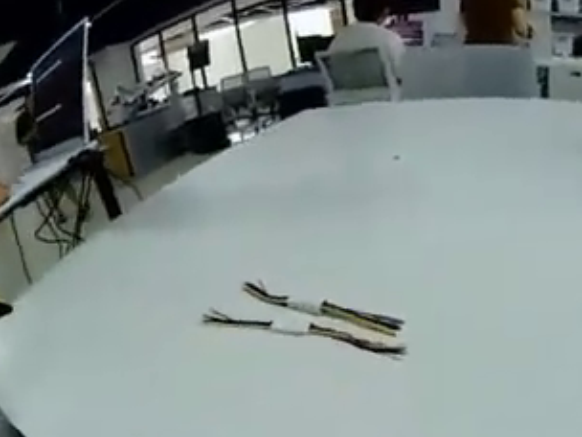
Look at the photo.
What's the spatial distance between pixel (372, 171) and pixel (318, 336)?
(A) 37.0cm (B) 21.5cm
=> A
Pixel (173, 8) is less than 800cm from camera, true?
(A) Yes (B) No
=> A
depth from camera for pixel (318, 336)
(A) 18.2cm (B) 29.0cm
=> B
Calculate the distance from pixel (173, 8) to pixel (106, 259).
(A) 290.8cm (B) 1333.1cm (C) 622.7cm
=> C
How long would a straight line from pixel (563, 234) to pixel (374, 16) be?
(A) 46.2cm (B) 251.4cm (C) 143.0cm (D) 81.3cm
=> B
